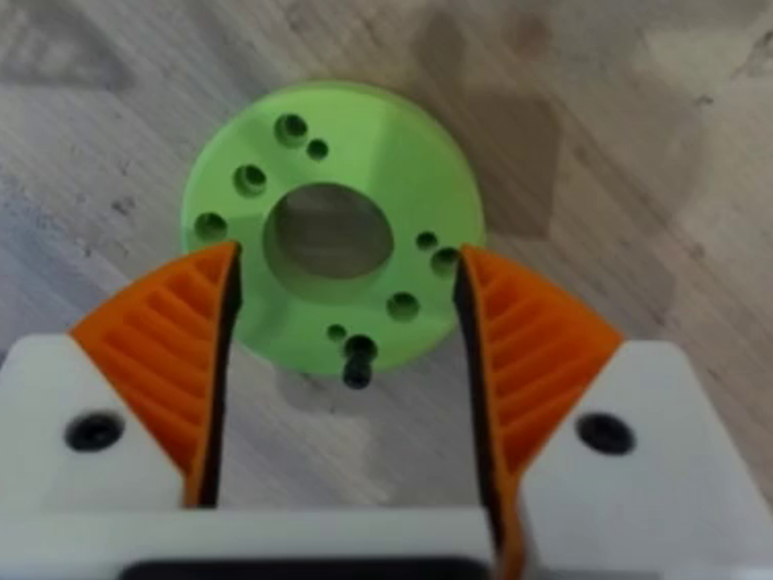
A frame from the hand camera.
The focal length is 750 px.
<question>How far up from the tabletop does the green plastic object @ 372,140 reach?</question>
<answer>Around 2.0 cm.</answer>
